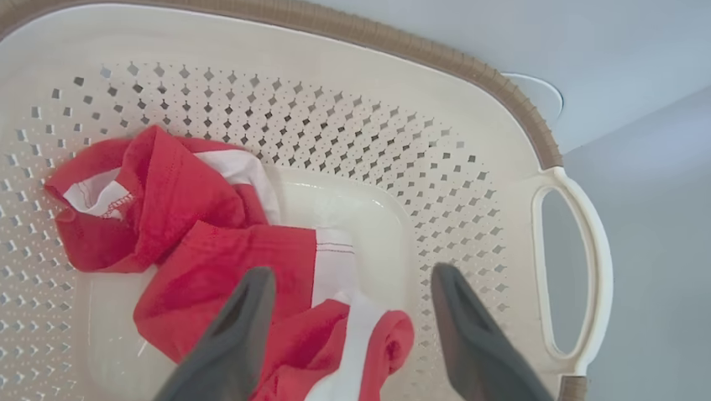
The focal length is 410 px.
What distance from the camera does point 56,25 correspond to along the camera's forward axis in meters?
0.19

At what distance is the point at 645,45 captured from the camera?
237 mm

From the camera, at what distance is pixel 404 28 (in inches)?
9.02

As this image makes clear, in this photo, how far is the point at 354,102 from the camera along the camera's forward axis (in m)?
0.26

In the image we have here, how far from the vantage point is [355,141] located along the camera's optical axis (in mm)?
285

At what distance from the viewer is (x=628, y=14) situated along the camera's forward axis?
216 mm

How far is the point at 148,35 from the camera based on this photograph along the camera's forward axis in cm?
21.0

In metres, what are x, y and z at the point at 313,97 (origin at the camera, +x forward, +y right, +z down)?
(0.253, -0.025, -0.061)

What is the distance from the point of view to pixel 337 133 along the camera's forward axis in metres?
0.28

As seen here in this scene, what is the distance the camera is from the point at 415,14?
0.720ft
